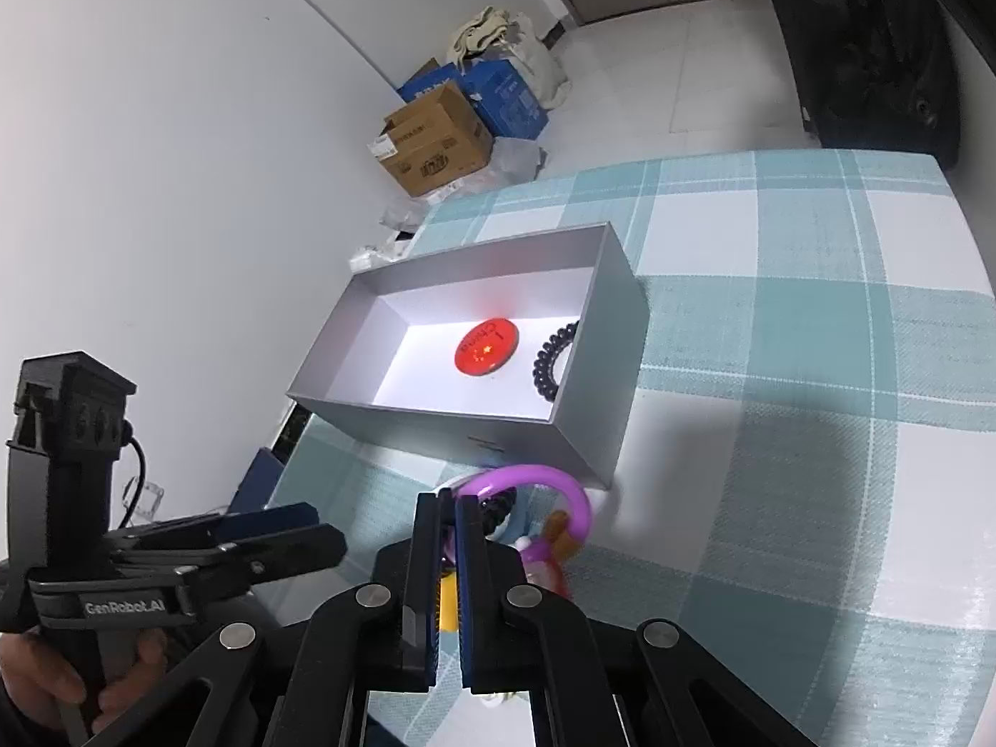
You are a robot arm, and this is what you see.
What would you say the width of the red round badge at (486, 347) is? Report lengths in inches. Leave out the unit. 1.6
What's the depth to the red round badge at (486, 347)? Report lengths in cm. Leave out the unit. 25.5
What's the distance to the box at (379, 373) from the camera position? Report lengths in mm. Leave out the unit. 308
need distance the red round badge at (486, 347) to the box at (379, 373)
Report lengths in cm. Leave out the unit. 8.9
